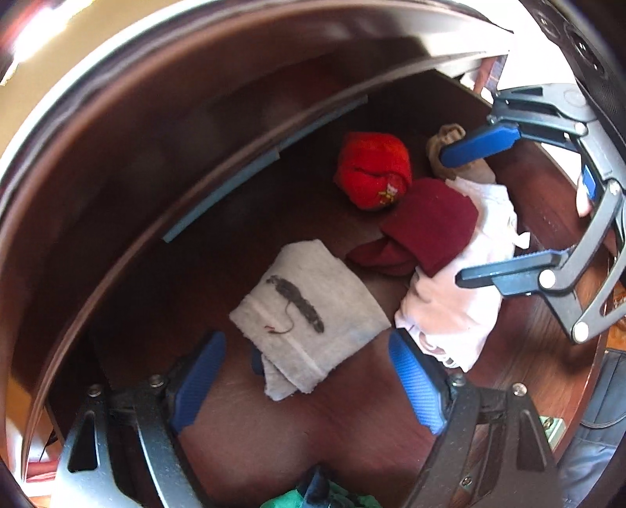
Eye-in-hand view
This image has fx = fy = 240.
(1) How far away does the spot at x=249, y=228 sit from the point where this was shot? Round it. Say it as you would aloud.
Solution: twenty-six centimetres
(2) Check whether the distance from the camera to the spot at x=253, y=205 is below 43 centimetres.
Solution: yes
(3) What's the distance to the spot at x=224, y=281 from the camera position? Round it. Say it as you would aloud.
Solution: twenty-four centimetres
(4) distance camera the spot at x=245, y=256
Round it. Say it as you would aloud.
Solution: twenty-five centimetres
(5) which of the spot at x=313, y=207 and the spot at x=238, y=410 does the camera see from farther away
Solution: the spot at x=313, y=207
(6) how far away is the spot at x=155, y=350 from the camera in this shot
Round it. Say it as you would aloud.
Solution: twenty-one centimetres
